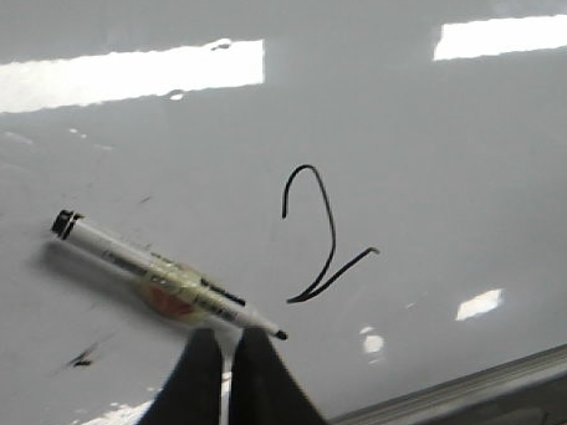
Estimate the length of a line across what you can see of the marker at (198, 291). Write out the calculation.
Real span ≈ 13.9 cm
Opposite edges: (56, 220), (286, 335)
Span in the image = √((286 - 56)² + (335 - 220)²) = 257 px
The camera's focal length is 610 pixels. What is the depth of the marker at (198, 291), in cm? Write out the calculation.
Distance from the camera = focal length × real span / span in the image = 610 × 13.9 / 257 = 33.0 cm
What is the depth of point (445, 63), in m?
0.471
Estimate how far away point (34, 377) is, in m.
0.291
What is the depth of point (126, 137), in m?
0.353
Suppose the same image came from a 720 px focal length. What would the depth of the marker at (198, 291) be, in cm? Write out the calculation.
Distance from the camera = focal length × real span / span in the image = 720 × 13.9 / 257 = 38.9 cm
